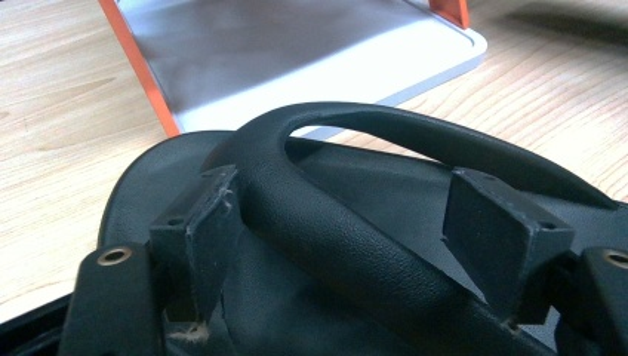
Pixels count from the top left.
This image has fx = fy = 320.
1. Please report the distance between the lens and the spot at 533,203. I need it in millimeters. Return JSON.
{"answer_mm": 76}
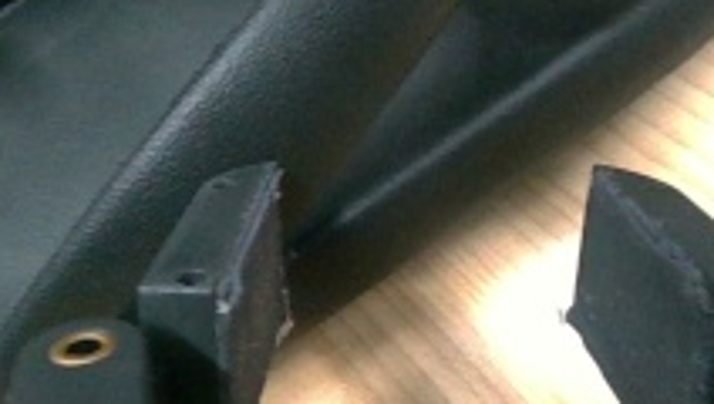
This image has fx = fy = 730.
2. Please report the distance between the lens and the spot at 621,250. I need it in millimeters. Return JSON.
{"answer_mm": 87}
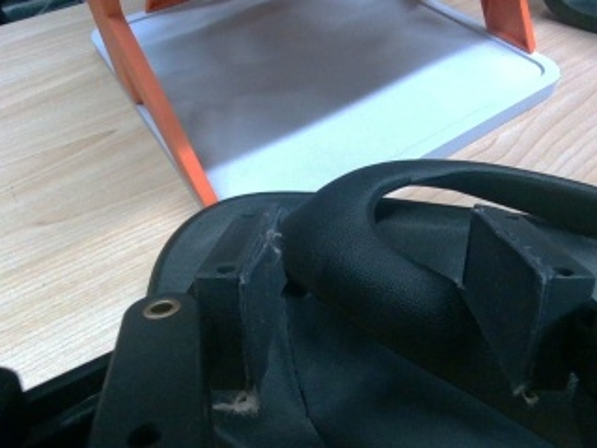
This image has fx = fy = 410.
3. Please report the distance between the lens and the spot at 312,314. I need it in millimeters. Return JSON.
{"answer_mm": 155}
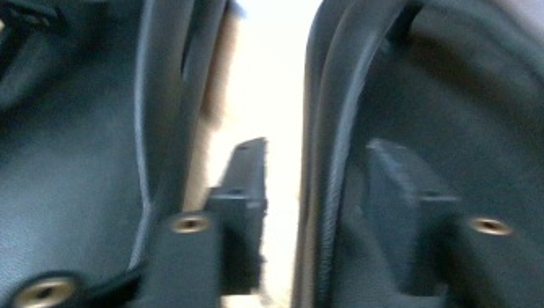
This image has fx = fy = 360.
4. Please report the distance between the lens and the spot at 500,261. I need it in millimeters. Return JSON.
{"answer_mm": 62}
